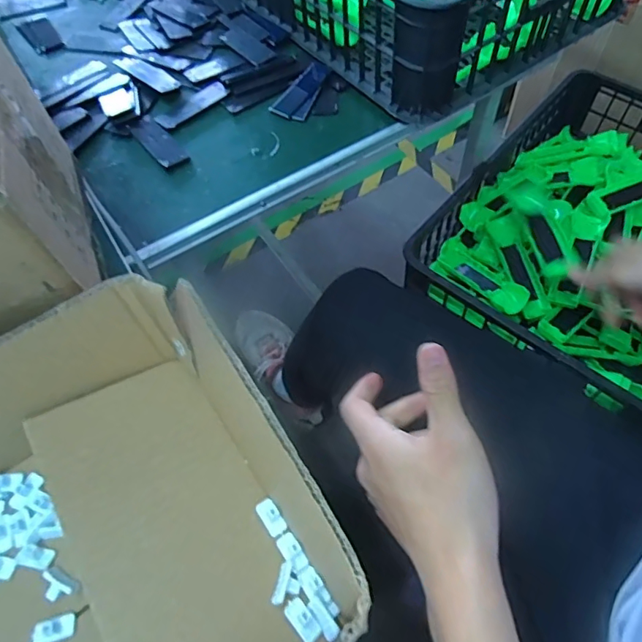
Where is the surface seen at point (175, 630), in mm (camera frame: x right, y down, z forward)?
(-70, 148, 261)

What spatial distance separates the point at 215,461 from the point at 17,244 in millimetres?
165

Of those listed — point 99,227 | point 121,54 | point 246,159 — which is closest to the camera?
point 99,227

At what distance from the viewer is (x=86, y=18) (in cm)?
68.4

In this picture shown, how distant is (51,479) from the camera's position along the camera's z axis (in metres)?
0.295

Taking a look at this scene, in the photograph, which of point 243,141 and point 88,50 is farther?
point 88,50

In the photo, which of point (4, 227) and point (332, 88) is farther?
point (332, 88)

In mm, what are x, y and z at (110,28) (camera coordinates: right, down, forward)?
(-295, -414, 663)

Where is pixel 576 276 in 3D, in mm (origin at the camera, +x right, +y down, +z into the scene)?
(296, -54, 540)

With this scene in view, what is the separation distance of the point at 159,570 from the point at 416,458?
0.486 feet

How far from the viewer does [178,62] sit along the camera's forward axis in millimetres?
604

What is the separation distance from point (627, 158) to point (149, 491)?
34.74 inches

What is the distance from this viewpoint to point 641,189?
731 mm

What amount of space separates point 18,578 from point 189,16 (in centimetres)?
66.5

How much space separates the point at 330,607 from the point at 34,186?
0.947 ft

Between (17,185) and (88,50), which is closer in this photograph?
(17,185)

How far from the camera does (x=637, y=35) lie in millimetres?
1007

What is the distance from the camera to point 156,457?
0.311 meters

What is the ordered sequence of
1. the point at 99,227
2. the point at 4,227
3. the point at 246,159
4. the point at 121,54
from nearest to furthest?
the point at 4,227
the point at 99,227
the point at 246,159
the point at 121,54

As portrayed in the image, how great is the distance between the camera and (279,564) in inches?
11.13

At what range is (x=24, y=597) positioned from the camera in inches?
11.71

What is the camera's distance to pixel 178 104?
1.857 feet

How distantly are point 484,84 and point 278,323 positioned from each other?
2.150ft
